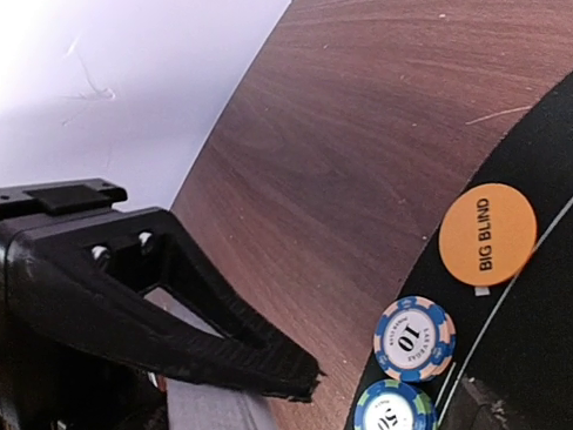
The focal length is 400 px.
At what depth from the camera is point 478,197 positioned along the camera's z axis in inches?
6.75

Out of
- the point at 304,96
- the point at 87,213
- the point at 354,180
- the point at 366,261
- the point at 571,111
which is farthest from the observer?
the point at 304,96

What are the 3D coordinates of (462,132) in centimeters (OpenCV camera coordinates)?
(9.5, -4.5, 19.8)

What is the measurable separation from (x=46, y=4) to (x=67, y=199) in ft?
1.459

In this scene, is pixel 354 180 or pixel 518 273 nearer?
pixel 518 273

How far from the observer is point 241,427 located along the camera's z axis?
80 millimetres

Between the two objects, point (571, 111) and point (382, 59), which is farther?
point (382, 59)

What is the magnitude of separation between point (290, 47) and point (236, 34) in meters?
0.126

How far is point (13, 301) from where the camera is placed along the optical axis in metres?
0.081

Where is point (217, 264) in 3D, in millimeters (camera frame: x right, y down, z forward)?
(-62, 45, 353)

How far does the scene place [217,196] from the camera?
40.3 cm

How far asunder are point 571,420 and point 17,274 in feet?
0.598

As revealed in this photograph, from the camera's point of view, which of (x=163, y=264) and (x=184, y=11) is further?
(x=184, y=11)

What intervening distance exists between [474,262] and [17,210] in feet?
0.572

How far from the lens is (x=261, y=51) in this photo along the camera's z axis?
0.463 m

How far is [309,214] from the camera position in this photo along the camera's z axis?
0.277m

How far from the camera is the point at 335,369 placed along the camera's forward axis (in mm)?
212

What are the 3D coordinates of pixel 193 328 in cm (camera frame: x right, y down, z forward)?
(-2.3, 2.7, 9.2)

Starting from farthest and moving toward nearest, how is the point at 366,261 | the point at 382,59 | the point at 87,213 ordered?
the point at 382,59 > the point at 366,261 > the point at 87,213

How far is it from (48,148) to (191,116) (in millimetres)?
210

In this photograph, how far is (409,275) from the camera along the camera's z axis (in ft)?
0.633

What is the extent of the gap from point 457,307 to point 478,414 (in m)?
0.102

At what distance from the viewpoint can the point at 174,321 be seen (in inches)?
3.58
